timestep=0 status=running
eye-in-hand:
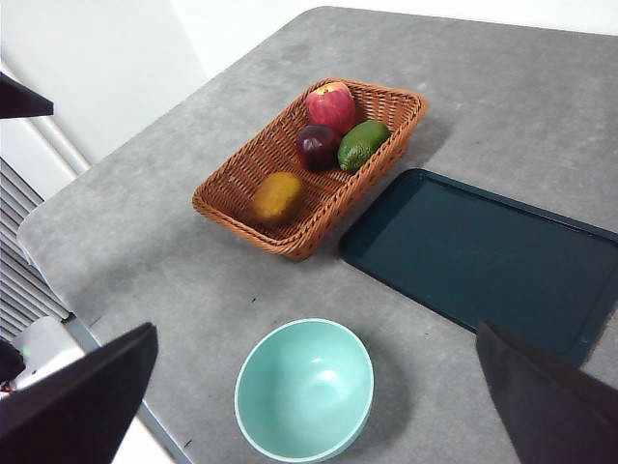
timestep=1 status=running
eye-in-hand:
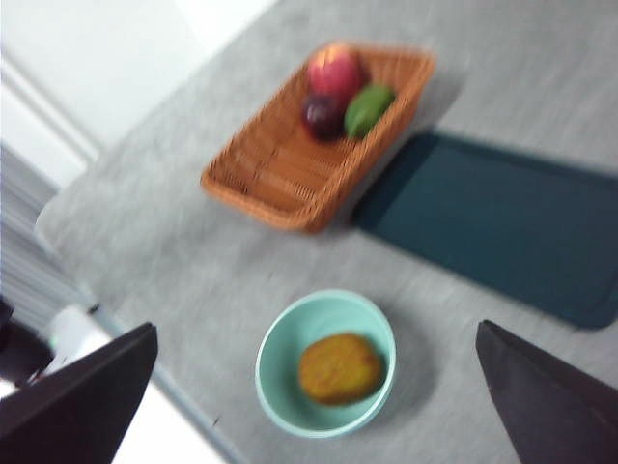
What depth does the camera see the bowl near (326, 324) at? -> 41.2cm
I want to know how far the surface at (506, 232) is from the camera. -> 42.2cm
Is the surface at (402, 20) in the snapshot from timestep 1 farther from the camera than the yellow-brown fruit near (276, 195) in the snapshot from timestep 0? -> yes
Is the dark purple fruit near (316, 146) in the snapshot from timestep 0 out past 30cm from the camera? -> yes
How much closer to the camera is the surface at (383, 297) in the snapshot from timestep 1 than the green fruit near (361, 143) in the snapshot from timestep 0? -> 11.1cm
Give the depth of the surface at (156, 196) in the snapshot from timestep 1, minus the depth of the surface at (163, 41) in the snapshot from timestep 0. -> -74.8cm
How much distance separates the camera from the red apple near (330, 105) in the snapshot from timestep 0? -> 59.3cm
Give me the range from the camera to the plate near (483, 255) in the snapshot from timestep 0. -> 45.6cm
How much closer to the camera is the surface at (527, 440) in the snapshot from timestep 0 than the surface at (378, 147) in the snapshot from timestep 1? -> 41.9cm
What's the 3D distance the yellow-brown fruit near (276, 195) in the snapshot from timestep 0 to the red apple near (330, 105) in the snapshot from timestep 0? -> 15.8cm
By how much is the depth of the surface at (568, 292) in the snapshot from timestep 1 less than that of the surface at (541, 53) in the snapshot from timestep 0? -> 29.2cm
